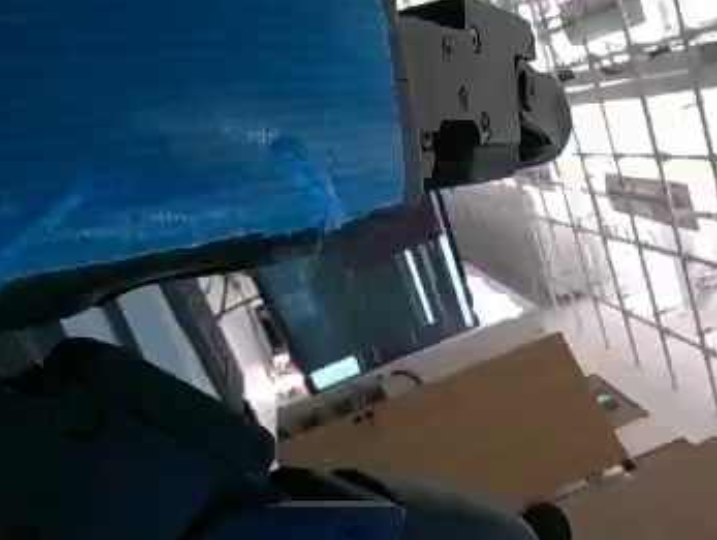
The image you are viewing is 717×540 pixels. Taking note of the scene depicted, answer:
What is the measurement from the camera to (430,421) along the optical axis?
3521 millimetres

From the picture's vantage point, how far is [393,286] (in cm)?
139.8

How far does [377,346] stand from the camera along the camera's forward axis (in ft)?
4.685

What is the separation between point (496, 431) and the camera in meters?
3.500

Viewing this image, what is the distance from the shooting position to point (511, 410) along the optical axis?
3509 mm

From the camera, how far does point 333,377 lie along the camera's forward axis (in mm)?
1467

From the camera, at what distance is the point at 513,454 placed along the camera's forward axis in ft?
11.388

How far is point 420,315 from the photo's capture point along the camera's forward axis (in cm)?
139.5

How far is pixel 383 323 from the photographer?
1.415m
